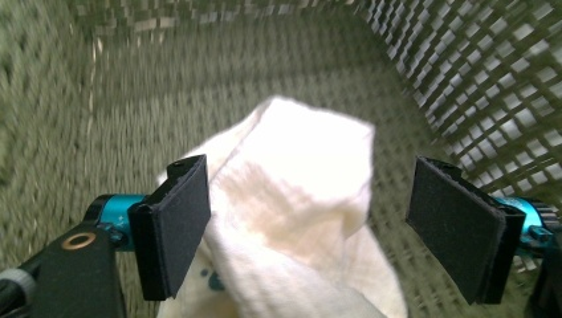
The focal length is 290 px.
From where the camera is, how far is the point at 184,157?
0.646 feet

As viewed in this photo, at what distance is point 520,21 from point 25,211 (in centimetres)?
26.7

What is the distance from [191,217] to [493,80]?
19.0 cm

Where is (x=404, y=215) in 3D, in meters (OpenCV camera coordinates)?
(0.081, 0.037, 0.188)

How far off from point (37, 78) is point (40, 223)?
3.21 inches

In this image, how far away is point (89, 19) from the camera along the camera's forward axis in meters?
0.23

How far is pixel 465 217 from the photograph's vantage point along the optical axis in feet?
0.24

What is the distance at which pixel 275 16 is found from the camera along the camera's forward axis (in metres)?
0.27

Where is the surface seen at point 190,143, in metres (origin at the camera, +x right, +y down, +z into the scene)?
(-0.065, -0.011, 0.205)

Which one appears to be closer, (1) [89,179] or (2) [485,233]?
(2) [485,233]

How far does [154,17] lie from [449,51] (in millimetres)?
236

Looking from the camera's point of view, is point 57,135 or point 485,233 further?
point 57,135

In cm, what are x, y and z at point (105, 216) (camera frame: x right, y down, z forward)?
(-4.6, 1.5, 7.5)

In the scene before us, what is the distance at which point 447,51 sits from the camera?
20.1 centimetres

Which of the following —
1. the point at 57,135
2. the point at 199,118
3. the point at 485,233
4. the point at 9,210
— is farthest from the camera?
the point at 199,118

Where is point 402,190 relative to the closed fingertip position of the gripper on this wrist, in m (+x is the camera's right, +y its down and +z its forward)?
(0.073, 0.014, 0.083)

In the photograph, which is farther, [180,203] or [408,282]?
[408,282]

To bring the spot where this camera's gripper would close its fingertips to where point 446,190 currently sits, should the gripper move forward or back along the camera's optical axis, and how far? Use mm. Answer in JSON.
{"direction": "back", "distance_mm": 31}

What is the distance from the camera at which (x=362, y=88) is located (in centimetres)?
23.8

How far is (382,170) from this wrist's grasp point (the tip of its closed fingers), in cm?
10.8

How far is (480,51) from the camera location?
0.18 metres

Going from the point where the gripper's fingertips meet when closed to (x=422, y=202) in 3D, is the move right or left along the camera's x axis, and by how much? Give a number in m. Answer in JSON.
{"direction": "right", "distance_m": 0.037}

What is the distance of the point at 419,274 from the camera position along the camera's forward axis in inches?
6.63

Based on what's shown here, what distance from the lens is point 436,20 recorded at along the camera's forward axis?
0.670ft

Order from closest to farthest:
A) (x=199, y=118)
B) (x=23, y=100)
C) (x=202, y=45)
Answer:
(x=23, y=100), (x=199, y=118), (x=202, y=45)

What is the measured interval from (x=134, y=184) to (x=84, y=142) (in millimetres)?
53

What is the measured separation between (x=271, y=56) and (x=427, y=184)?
194 mm
